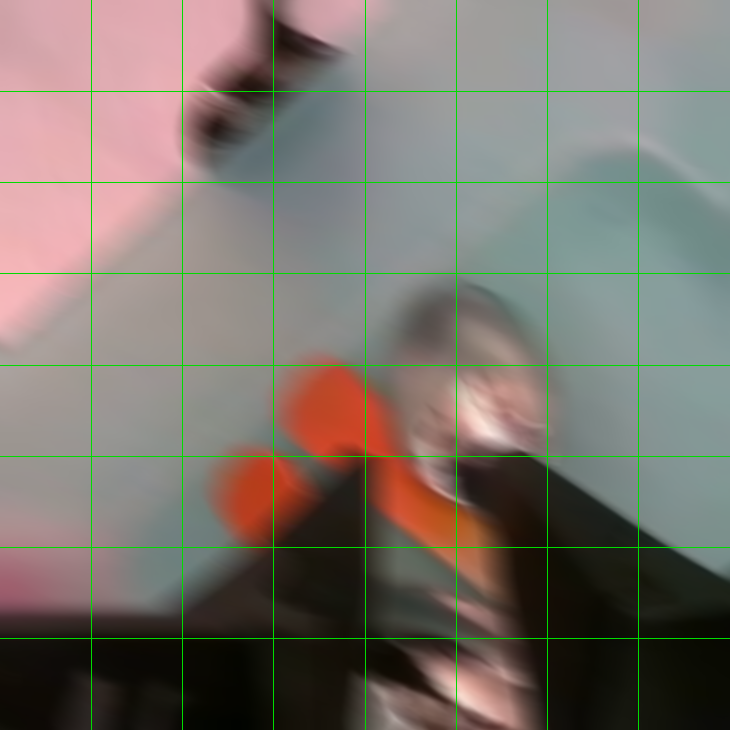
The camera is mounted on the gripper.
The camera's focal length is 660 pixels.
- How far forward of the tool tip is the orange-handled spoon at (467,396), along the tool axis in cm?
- 1.6 cm
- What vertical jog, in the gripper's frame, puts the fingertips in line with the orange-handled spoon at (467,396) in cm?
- up 0.8 cm
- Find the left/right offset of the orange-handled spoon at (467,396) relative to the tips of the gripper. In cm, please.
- right 0.9 cm
